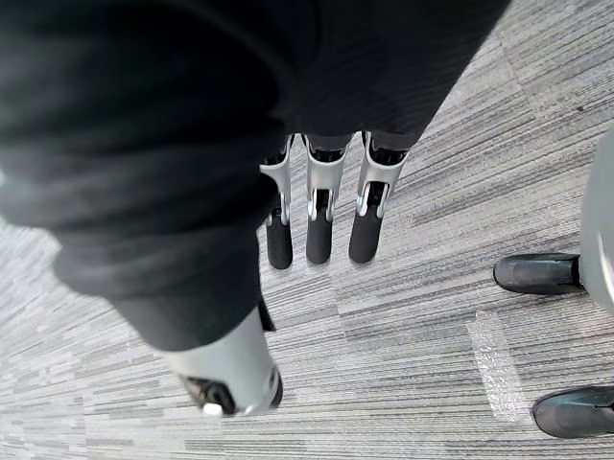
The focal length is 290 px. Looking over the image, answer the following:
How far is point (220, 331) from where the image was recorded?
0.218 ft

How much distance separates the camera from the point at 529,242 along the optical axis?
0.504 m

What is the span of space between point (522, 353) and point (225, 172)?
641 mm

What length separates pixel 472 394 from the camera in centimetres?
54.3

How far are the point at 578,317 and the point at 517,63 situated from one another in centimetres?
45.5

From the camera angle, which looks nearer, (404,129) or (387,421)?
(404,129)

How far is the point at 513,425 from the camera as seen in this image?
508 mm

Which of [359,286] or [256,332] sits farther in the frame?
[359,286]

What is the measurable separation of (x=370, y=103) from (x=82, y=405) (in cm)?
203.7

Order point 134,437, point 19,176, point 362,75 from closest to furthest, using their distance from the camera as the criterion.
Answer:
1. point 19,176
2. point 362,75
3. point 134,437

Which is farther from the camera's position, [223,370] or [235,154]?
[223,370]

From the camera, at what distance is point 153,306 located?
0.179ft

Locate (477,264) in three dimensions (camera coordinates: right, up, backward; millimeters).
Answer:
(333, -40, -544)

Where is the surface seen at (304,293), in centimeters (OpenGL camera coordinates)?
(1.3, -13.3, -75.4)

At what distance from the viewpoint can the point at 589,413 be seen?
42.7 cm

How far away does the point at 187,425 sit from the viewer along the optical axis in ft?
3.294

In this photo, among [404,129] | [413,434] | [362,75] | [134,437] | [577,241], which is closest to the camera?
[362,75]

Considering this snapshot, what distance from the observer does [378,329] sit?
2.109 ft

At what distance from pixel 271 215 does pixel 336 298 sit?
0.604 metres

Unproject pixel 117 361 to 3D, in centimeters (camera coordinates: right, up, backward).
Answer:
(-82.4, -54.0, -131.5)

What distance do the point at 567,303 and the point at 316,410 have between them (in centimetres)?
56.7

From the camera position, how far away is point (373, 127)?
85mm

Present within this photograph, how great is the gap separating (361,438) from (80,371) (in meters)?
1.601
